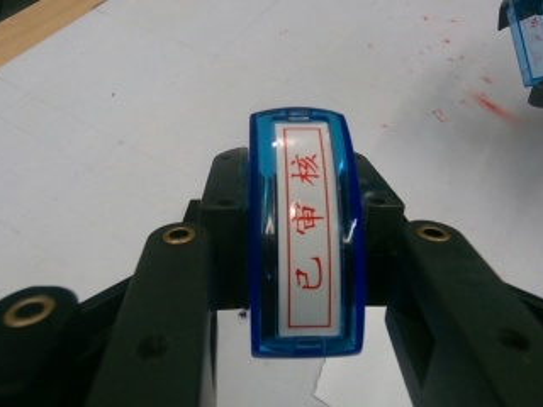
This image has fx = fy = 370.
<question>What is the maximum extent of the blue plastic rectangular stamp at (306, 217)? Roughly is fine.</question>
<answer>6 cm</answer>
